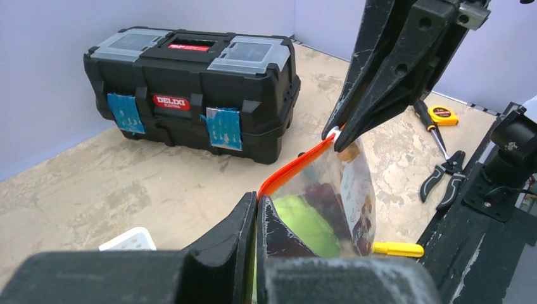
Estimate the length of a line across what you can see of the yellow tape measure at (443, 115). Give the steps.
Actual size ≈ 5.8 cm
Endpoints: (430, 115), (455, 115)
Apparent size = 455 − 430 = 25 px
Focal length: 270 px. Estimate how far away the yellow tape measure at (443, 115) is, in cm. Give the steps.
Depth = focal length × actual size ÷ apparent size = 270 × 5.8 ÷ 25 = 62.6 cm
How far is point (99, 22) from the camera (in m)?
0.60
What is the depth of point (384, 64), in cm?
19.9
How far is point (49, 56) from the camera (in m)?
0.56
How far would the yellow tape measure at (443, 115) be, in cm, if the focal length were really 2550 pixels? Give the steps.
Depth = focal length × actual size ÷ apparent size = 2550 × 5.8 ÷ 25 = 591.6 cm
